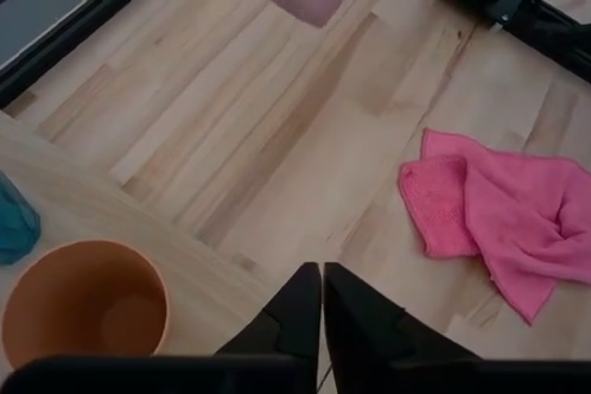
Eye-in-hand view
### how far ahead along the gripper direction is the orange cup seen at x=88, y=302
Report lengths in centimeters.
15.1 centimeters

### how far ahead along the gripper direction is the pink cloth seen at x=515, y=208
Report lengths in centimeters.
33.9 centimeters

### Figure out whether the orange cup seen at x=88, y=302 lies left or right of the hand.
left

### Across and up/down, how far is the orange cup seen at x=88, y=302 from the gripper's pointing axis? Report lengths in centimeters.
left: 16.0 centimeters; down: 10.3 centimeters

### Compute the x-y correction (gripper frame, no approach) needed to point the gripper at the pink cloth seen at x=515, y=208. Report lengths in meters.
right: 0.263 meters; down: 0.091 meters

